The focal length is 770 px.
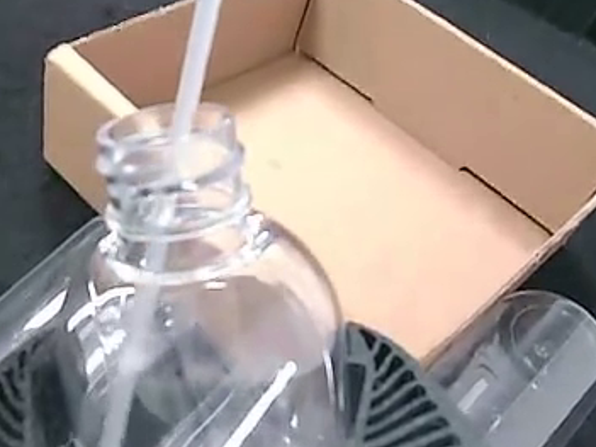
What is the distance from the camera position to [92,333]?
0.104 m

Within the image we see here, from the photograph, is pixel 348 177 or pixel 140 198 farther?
pixel 348 177

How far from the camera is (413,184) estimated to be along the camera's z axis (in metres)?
0.325

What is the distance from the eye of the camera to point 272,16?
0.352 m

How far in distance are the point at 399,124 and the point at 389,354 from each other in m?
0.248

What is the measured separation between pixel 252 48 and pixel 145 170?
26.2 centimetres

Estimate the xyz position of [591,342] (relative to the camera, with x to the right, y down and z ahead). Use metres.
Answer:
(0.093, 0.038, 0.260)

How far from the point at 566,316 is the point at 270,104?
0.494 ft

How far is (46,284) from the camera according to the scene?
20.7 centimetres

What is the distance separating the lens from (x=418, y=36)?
32.8 centimetres

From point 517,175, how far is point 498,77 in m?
0.042

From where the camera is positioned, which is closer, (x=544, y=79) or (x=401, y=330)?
(x=401, y=330)

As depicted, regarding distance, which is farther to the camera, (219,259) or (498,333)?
(498,333)

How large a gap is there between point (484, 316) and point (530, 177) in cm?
9.2

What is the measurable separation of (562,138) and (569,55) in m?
0.132

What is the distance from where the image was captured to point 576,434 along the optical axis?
0.871 ft

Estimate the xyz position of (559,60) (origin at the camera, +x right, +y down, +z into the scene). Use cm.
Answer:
(13.5, -8.5, 41.8)

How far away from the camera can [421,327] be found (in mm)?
277

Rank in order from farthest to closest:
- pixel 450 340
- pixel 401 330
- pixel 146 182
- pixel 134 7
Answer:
pixel 134 7
pixel 401 330
pixel 450 340
pixel 146 182

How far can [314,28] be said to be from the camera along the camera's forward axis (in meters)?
0.363

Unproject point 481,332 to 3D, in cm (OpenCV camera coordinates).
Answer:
(5.8, 3.5, 25.5)

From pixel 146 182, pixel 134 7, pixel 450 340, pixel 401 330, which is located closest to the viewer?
pixel 146 182

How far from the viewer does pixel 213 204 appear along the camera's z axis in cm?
10.1
